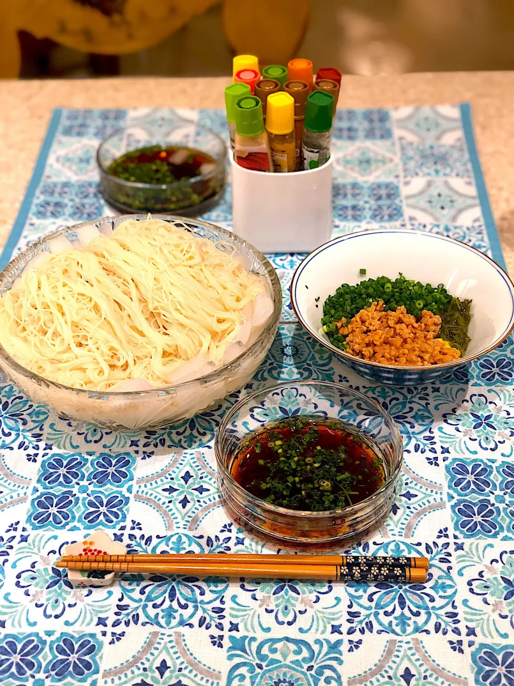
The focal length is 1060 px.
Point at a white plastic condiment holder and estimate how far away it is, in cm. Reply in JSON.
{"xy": [282, 208], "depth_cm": 87.8}
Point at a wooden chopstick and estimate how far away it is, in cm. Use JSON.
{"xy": [252, 558], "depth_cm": 67.2}
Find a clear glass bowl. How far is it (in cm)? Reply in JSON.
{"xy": [325, 409], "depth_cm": 74.1}
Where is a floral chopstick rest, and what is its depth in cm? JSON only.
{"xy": [93, 549], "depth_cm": 68.2}
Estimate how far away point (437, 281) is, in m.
0.821
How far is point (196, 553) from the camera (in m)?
0.688
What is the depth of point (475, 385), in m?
0.791
